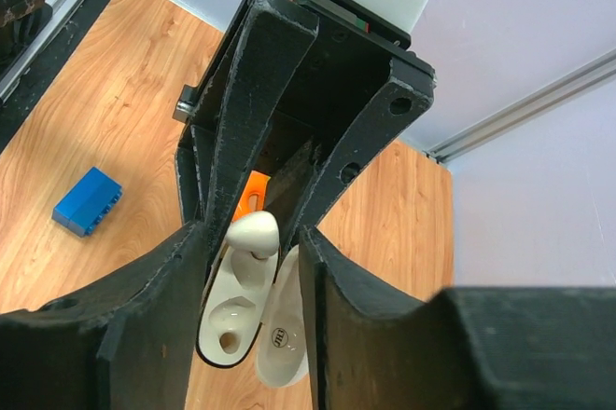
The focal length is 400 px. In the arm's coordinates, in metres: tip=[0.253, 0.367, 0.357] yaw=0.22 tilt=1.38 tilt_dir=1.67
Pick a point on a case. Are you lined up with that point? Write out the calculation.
Case: pixel (235, 303)
Going straight down, the gripper lands at: (251, 232)
Offset right in the image ≈ -0.001 m
Offset up in the image ≈ -0.024 m
Image right, in the arm's axes = (cos(yaw), sin(yaw)) = (cos(0.22), sin(0.22)) = (0.976, 0.218)
Image up, in the arm's axes = (-sin(yaw), cos(yaw)) = (-0.218, 0.976)
Move = offset right · image right + offset up · image up = -0.001 · (0.976, 0.218) + (-0.024) · (-0.218, 0.976) = (0.004, -0.024) m
Target = tip + move = (0.253, 0.367) + (0.004, -0.024) = (0.257, 0.343) m
Distance to move = √(0.004² + (-0.024)²) = 0.024 m
Lined up (within 0.02 m)? 0.024 ≥ 0.02, so no
